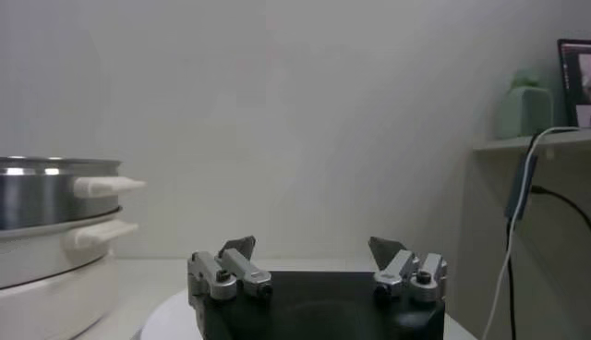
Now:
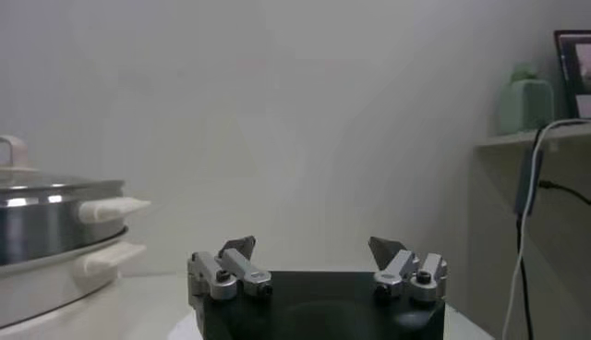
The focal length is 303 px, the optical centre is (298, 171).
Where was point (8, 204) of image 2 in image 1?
[7, 172]
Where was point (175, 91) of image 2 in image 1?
[178, 79]
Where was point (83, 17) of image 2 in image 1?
[90, 0]
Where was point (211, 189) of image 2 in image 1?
[207, 177]
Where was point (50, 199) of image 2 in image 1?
[47, 171]
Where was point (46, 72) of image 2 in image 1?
[51, 53]
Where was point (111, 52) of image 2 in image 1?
[116, 36]
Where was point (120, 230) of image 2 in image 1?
[114, 209]
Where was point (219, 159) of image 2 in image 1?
[217, 148]
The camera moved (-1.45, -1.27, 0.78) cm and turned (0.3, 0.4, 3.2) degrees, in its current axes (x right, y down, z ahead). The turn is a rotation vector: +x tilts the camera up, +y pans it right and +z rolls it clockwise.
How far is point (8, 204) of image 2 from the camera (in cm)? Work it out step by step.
In image 1: (7, 172)
Lens distortion: small
Corrected for the turn = (7, 172) rotated by (-0.3, -0.4, -3.2) degrees = (3, 190)
Disparity in y = 190 − 204 = -14 px
Pixels from centre = 190 − 171 = 19 px
Depth = (focal length × move down − pixels from centre × move ahead) / disparity = (303 × (-1.27) − 19 × 0.78) / (-14) = (-384.81 − 14.82) / (-14) = -399.63 / (-14) = 28.5 cm
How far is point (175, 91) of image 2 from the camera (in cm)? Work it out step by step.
In image 1: (178, 79)
Lens distortion: small
Corrected for the turn = (178, 79) rotated by (-0.3, -0.4, -3.2) degrees = (171, 87)
Disparity in x = 171 − 175 = -4 px, too small to triangulate
Depth ≈ 69.6 cm
